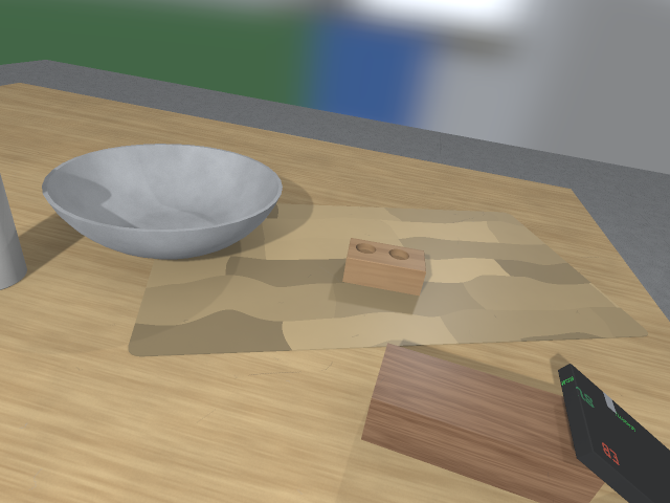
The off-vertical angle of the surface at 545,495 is 0°.
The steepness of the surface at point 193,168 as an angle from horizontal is 56°.
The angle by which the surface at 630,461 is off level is 30°.
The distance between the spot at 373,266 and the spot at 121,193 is 23 centimetres.
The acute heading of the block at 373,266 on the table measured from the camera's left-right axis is 7°.
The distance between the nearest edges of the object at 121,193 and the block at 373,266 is 7 centimetres.
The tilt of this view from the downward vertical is 60°.
